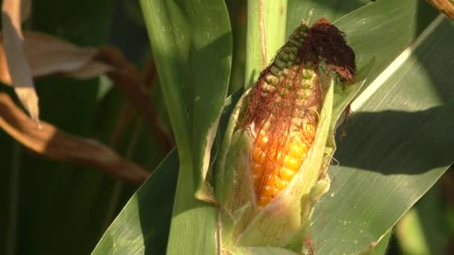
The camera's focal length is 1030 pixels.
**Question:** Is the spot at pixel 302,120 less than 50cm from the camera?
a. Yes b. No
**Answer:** b

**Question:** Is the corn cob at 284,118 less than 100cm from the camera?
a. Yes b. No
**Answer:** a

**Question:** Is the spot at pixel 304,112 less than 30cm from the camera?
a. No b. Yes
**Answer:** a

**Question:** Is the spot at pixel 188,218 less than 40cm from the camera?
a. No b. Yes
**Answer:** a

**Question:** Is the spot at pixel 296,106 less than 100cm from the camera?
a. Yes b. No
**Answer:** a

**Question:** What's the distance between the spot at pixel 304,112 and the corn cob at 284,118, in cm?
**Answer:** 1.5cm

